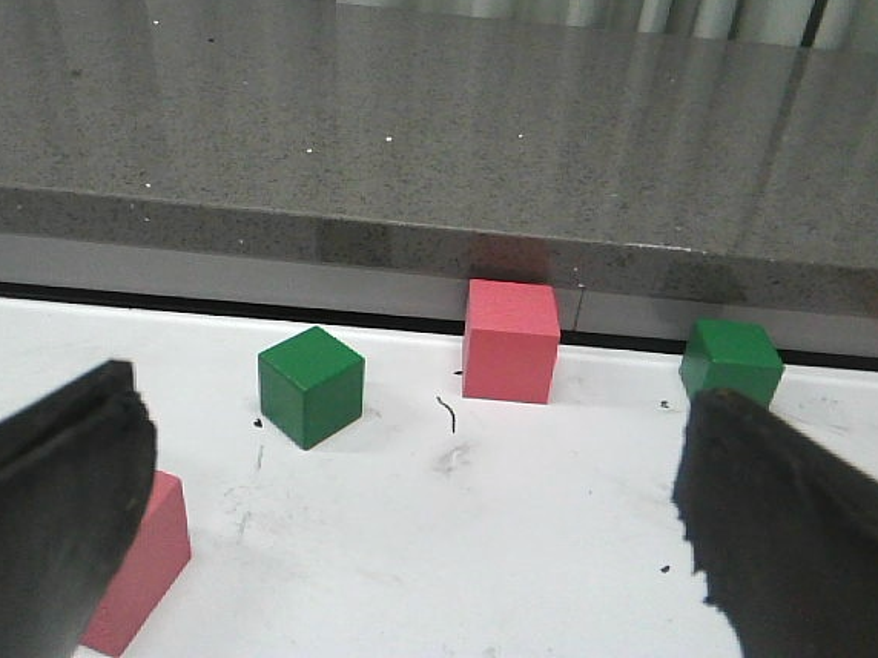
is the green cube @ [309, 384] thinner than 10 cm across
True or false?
true
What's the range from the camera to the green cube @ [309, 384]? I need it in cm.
44.8
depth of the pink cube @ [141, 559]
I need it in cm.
34.8
